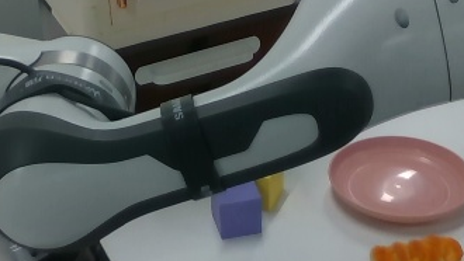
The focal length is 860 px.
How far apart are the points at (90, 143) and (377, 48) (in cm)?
18.3
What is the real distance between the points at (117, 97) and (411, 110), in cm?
19.6
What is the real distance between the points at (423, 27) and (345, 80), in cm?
6.1
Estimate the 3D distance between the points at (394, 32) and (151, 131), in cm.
15.9
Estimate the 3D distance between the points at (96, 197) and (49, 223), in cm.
3.4
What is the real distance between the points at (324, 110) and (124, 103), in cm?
15.3
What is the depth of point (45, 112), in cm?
54.2
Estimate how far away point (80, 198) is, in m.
0.527
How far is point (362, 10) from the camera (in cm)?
52.6
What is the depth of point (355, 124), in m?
0.522
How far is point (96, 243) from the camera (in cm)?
79.1
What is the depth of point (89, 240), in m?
0.560
